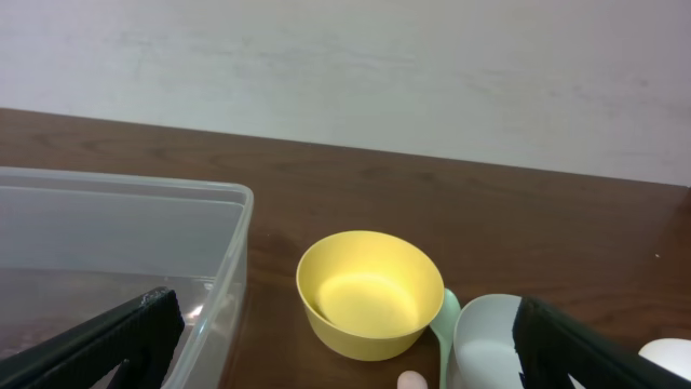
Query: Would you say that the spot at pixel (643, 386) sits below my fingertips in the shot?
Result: Yes.
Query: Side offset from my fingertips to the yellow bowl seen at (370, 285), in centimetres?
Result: 2.6 cm to the right, roughly.
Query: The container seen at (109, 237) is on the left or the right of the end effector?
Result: Left for the container seen at (109, 237).
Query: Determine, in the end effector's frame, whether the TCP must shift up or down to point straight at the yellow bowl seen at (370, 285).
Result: Move the gripper down.
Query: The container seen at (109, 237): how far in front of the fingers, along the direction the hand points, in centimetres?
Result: The container seen at (109, 237) is 17.5 cm ahead.
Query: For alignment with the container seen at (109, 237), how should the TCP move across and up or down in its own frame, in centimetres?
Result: Shift 19.5 cm to the left and 8.2 cm down.
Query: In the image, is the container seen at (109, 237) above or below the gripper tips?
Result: In the image, the container seen at (109, 237) is above the gripper tips.
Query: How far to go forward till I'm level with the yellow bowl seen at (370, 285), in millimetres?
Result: Something like 196 mm.
